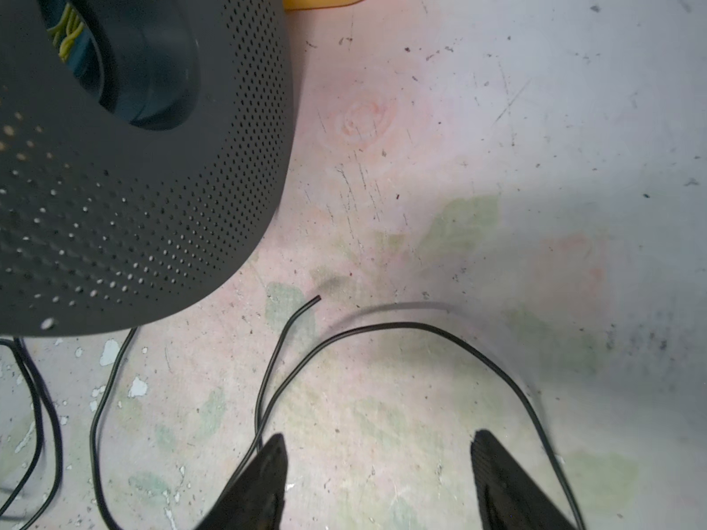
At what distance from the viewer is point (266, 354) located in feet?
0.65

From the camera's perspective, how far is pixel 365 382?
0.17 metres

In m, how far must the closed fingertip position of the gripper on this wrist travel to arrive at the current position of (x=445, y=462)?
0.09

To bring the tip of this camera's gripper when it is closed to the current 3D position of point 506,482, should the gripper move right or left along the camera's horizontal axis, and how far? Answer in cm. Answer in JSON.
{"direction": "right", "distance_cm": 3.0}

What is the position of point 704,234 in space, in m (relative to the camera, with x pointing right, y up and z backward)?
(0.176, 0.015, -0.136)

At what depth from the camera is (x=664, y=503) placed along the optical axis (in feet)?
0.41

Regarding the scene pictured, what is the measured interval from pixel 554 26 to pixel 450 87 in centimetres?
6.6

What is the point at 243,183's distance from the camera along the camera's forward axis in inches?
6.62

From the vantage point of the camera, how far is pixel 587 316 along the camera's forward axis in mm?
146

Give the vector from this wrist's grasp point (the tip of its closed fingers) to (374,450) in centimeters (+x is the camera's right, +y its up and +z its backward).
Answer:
(0.6, -4.6, -7.6)

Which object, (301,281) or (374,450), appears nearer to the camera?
(374,450)

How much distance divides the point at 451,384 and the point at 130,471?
0.23 m

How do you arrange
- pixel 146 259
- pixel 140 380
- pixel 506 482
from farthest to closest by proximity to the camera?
pixel 140 380 > pixel 146 259 > pixel 506 482

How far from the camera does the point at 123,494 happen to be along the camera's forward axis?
216 millimetres

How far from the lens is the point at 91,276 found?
0.359ft

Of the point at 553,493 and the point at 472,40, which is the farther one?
the point at 472,40

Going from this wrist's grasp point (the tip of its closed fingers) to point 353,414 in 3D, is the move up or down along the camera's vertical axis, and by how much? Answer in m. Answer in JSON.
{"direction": "down", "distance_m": 0.029}

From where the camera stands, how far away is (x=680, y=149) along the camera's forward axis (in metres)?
0.14

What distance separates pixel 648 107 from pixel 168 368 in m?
0.33

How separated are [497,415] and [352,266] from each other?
11.3 cm

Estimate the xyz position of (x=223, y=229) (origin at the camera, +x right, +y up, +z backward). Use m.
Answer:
(-0.066, 0.017, -0.160)

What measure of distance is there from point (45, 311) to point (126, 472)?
0.598 feet

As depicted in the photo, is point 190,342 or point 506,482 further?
point 190,342

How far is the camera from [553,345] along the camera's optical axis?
0.15m

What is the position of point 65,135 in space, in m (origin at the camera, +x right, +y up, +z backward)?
(-0.086, 0.036, -0.100)

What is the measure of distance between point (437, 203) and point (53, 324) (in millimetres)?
172

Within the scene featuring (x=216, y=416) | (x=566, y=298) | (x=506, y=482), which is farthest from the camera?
(x=216, y=416)
